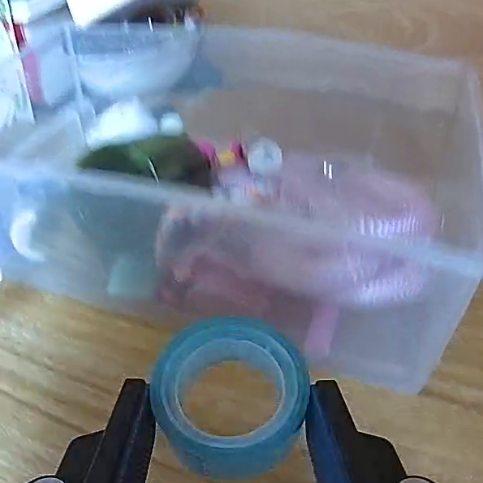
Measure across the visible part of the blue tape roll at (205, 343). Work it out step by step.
Real span ~ 4.0 cm
Edge pixels: (230, 317), (230, 479)
Span in the image = 479 - 317 = 162 px
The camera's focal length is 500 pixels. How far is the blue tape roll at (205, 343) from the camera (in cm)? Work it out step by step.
Depth = focal length * real span / span in the image = 500 * 4.0 / 162 = 12.3 cm
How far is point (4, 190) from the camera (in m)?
0.178
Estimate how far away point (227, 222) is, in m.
0.150
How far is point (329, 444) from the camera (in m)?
0.095
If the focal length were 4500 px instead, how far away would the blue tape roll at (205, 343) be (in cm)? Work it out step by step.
Depth = focal length * real span / span in the image = 4500 * 4.0 / 162 = 111.1 cm
